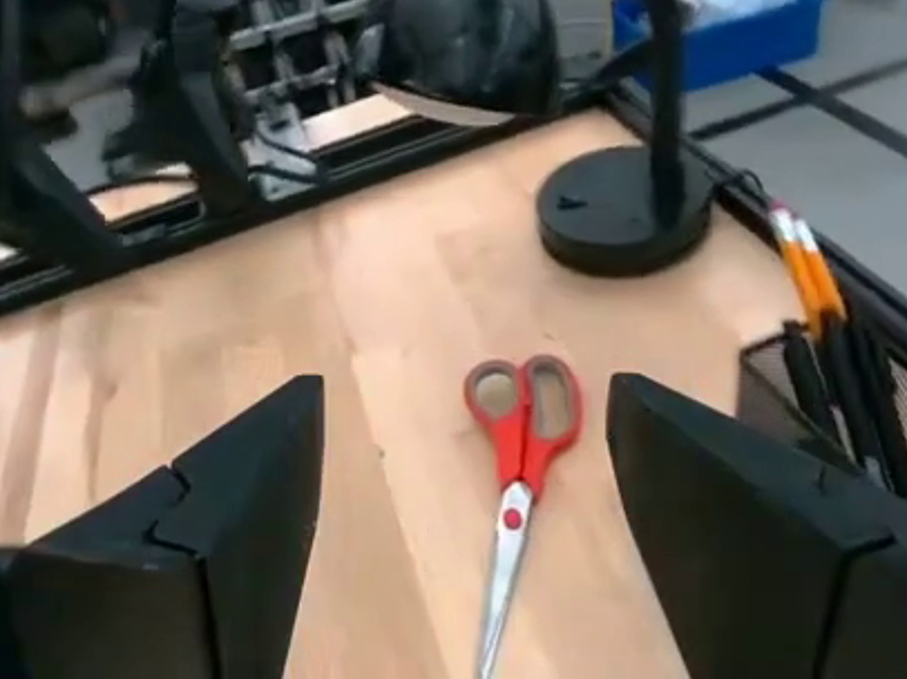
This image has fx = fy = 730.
From the camera's perspective, should a hand pushing the orange pencil at (785,231) sideways away from the gripper start on its left or right side?
left
Turn the image a quarter turn anticlockwise: which of the orange pencil at (785,231) or the red-handled scissors at (521,398) is then nearer the right-hand edge?
the red-handled scissors
If the red-handled scissors at (521,398) and the orange pencil at (785,231) were swept rightward together in the camera's view, which of the orange pencil at (785,231) or the red-handled scissors at (521,398) would be at the back, liable to be bumped from behind?
the red-handled scissors
